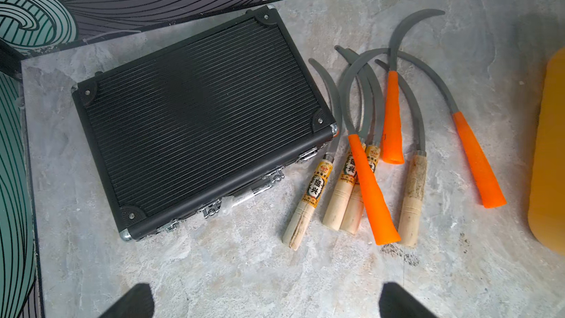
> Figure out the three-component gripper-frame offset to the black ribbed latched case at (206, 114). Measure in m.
Should be 0.076 m left, 0.001 m up and 0.230 m forward.
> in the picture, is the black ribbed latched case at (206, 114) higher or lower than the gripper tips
The black ribbed latched case at (206, 114) is higher in the picture.
